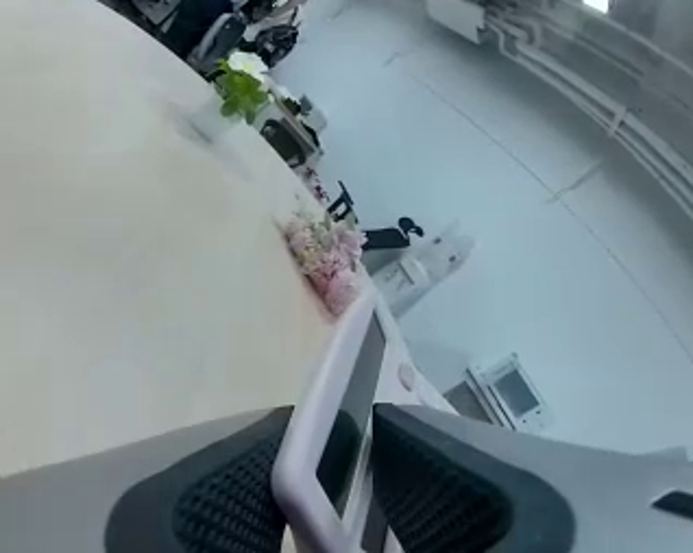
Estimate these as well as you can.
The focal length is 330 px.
I'd like the distance from the camera to the spot at pixel <229, 362>. [meters] Leave out the unit. -> 0.24
Which one is deeper in the image, the spot at pixel <450, 342> or the spot at pixel <175, 42>? -> spot at pixel <450, 342>
Quick check: how far is the spot at pixel <175, 42> from the spot at pixel <380, 51>, in meters? Leave out the unit. -> 3.09
Need the camera-distance difference: the spot at pixel <458, 205> minus the spot at pixel <563, 277>. [meters] Leave out the unit. -> 0.51
How far is the spot at pixel <229, 362> located from the spot at pixel <563, 277>, in meters? Leave out the unit. -> 2.93
